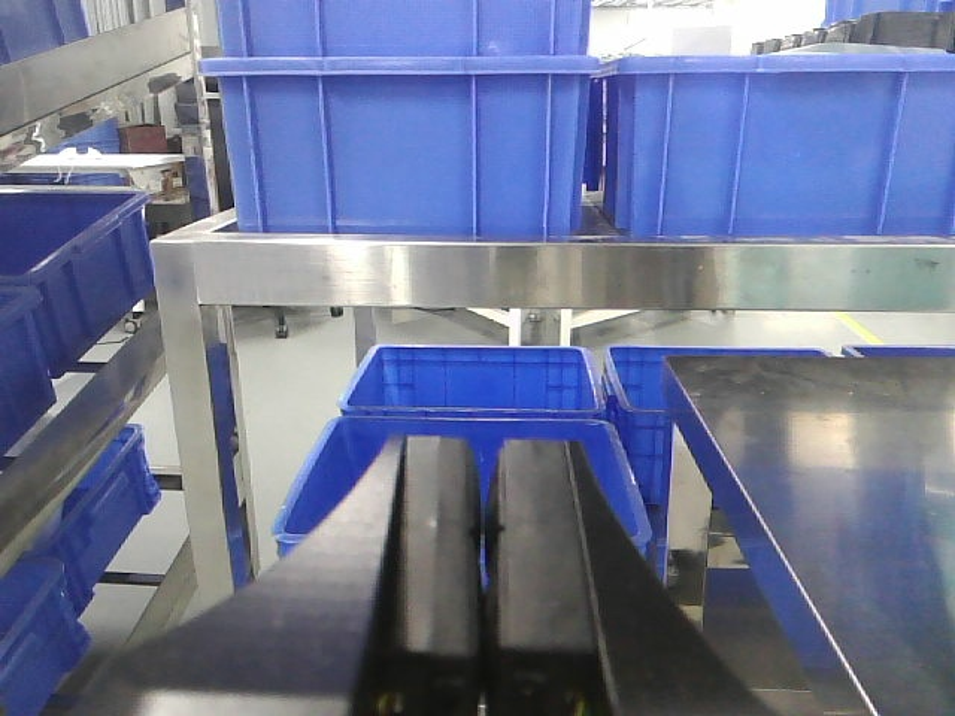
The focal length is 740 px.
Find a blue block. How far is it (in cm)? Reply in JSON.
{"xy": [366, 145], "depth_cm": 67.3}
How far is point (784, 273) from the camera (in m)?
0.626
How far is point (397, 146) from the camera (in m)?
0.671
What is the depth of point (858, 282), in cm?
62.5
